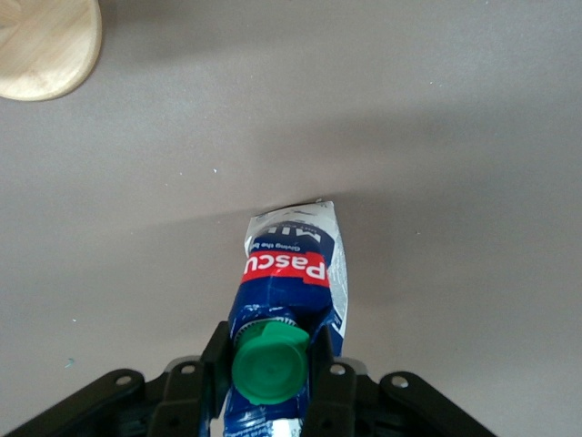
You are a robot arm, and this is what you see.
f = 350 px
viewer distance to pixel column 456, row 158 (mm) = 314
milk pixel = column 291, row 264
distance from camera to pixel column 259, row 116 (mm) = 297
